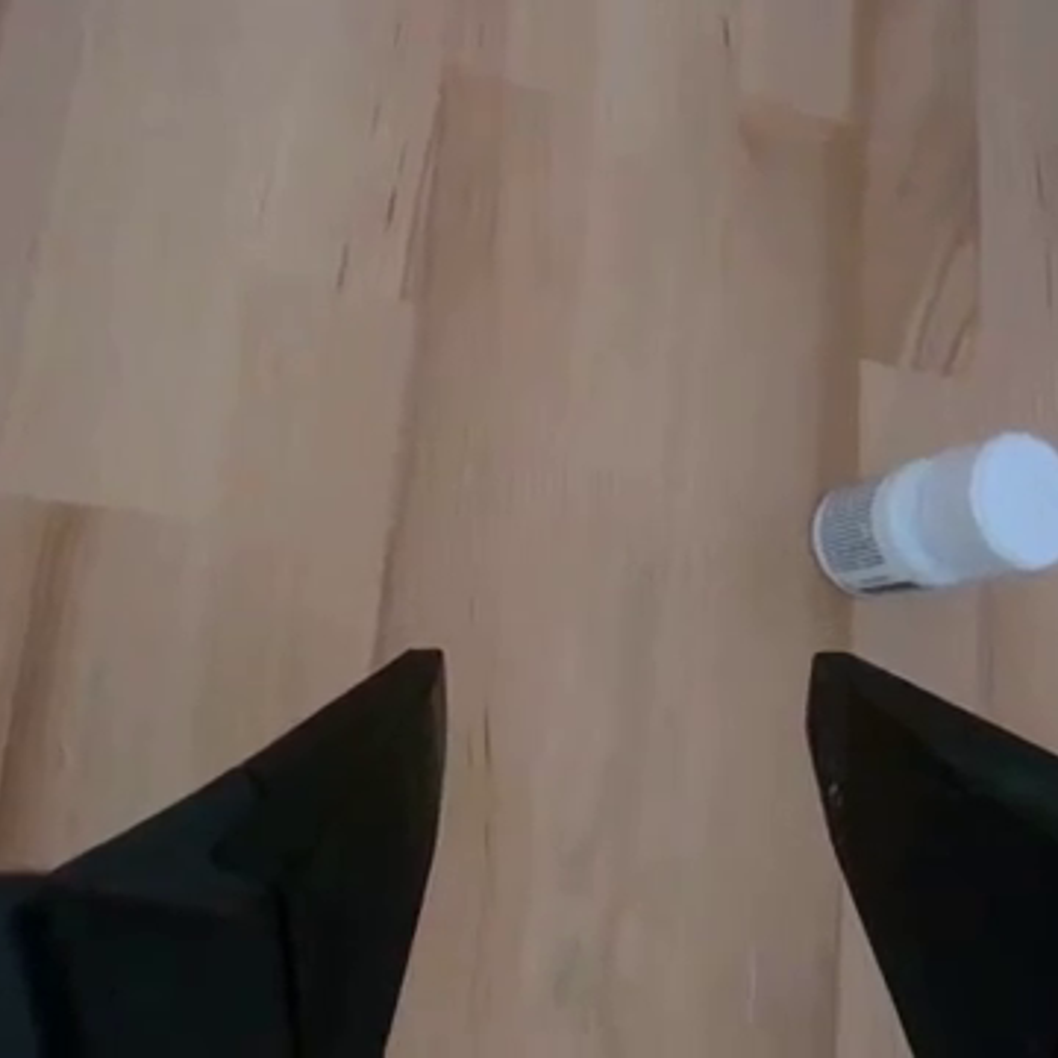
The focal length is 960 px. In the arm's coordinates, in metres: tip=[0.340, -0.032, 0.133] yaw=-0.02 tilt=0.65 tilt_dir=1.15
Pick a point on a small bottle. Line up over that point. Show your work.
Small bottle: at (950, 515)
Spot straight below the gripper: (443, 742)
Error right in the image ≈ 0.113 m
Error up in the image ≈ 0.053 m
Image right, in the arm's axes = (cos(yaw), sin(yaw)) = (cos(-0.02), sin(-0.02)) = (1.000, -0.020)
Image up, in the arm's axes = (-sin(yaw), cos(yaw)) = (0.020, 1.000)
Move = error right * image right + error up * image up = 0.113 * (1.000, -0.020) + 0.053 * (0.020, 1.000) = (0.114, 0.051) m
Target = tip + move = (0.340, -0.032) + (0.114, 0.051) = (0.454, 0.019) m
Distance to move = sqrt(0.114^2 + 0.051^2) = 0.125 m
Lined up before the move (within 0.02 m)? 0.125 >= 0.02, so no
